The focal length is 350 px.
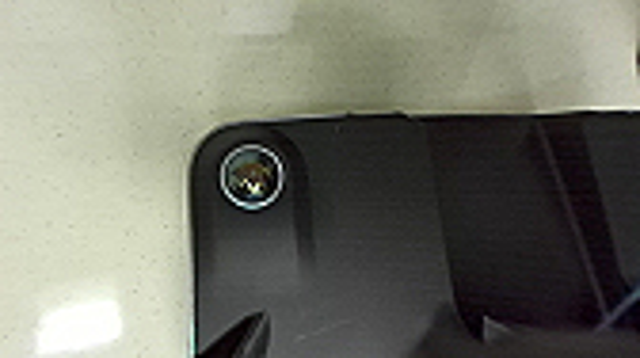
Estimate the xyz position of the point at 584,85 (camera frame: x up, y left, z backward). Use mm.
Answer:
(205, -578, -752)

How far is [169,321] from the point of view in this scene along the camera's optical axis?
53.5 cm

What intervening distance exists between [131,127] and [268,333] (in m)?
0.539

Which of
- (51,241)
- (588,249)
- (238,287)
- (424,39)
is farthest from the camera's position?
(424,39)

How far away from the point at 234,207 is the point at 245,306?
0.269 ft

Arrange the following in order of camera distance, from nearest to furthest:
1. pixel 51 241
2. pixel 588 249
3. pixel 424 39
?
pixel 588 249 < pixel 51 241 < pixel 424 39

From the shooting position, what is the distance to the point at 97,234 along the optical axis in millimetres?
532

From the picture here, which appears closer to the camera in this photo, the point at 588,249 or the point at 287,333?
the point at 287,333

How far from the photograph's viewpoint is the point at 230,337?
103mm

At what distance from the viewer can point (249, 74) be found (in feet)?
1.978

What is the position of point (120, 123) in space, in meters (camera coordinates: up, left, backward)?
(0.089, 0.321, -0.555)

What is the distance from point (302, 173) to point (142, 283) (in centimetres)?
38.3

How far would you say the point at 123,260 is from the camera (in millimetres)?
534

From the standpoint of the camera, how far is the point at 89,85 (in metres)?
0.553

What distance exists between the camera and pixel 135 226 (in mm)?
543

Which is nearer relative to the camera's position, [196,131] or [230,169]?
[230,169]

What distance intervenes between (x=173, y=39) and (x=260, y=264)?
47.1cm

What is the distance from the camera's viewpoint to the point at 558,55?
74.5 cm

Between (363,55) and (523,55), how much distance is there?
356 millimetres

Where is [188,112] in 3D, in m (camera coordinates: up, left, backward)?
(0.112, 0.219, -0.576)

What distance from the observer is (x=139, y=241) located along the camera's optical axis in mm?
541

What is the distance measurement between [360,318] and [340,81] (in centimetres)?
45.4

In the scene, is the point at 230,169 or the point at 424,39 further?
the point at 424,39
